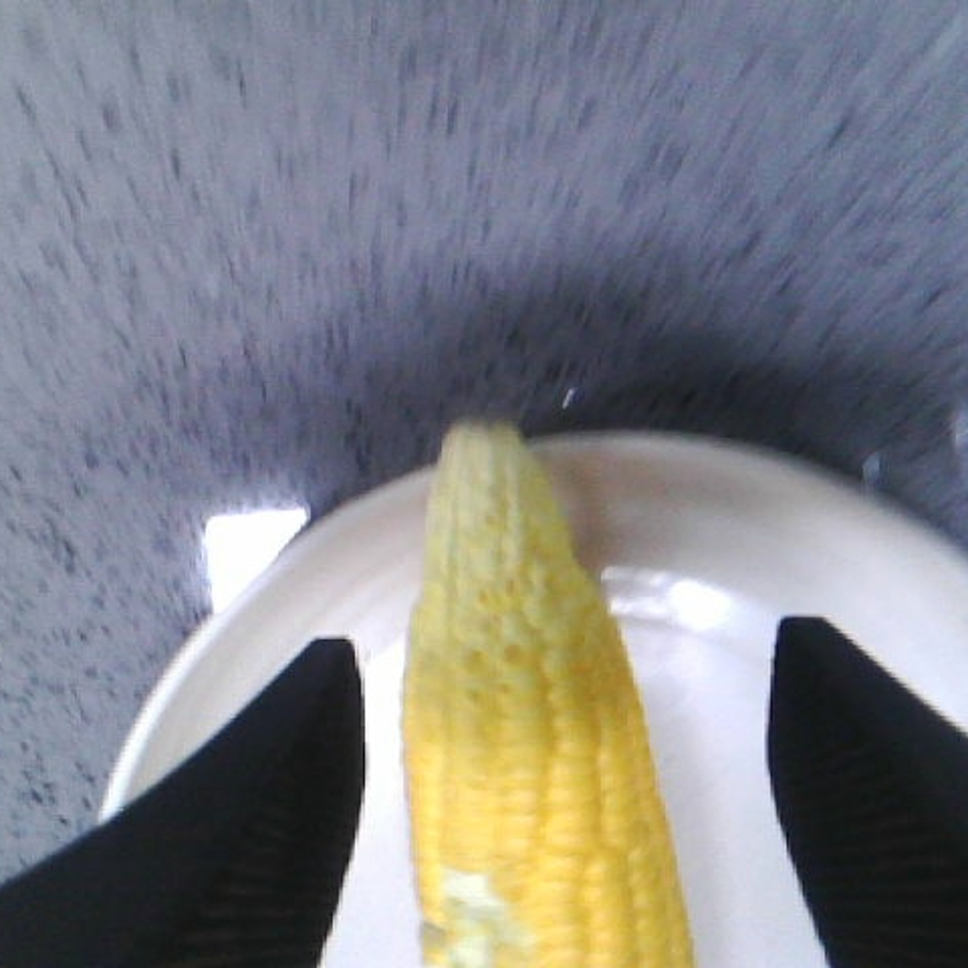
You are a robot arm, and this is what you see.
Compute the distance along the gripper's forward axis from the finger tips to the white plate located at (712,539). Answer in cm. 7.4 cm forward.
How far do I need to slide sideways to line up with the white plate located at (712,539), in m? 0.031 m right to line up with the white plate located at (712,539).
